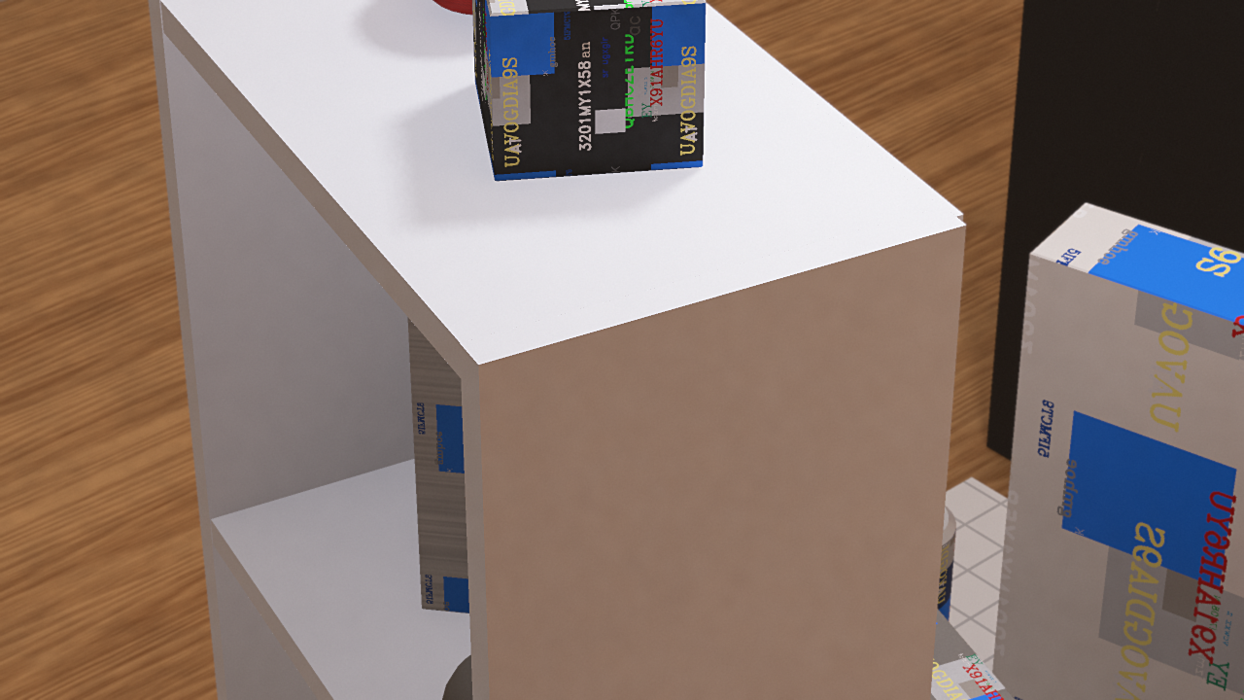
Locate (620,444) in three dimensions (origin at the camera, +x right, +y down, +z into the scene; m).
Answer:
(0.000, 0.031, 0.966)

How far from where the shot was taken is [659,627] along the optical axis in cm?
101.8

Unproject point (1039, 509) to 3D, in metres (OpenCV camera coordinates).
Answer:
(0.206, 0.079, 1.442)

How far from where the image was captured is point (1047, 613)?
147.1cm

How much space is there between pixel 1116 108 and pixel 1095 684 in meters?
1.428

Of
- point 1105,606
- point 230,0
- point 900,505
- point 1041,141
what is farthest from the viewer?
point 1041,141

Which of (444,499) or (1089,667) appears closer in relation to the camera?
(444,499)

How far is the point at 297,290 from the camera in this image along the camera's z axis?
1.233 meters

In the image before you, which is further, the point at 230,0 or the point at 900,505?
the point at 230,0

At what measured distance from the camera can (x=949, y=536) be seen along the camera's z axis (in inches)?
58.44

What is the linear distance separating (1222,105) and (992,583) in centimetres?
116.6

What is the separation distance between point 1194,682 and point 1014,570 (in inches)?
4.13

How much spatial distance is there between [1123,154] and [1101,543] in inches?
57.51

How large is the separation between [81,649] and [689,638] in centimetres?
194.2

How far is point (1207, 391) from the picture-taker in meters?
1.349

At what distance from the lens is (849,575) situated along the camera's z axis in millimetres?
1051

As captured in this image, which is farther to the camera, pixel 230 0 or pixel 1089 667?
pixel 1089 667

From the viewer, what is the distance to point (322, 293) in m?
1.239

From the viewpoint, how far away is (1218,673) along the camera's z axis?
1.424m

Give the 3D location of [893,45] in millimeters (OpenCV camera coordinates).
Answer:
(366, -411, 3945)

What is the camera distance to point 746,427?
99.0 centimetres

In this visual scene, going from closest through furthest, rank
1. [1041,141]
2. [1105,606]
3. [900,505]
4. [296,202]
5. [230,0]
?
[900,505] < [230,0] < [296,202] < [1105,606] < [1041,141]
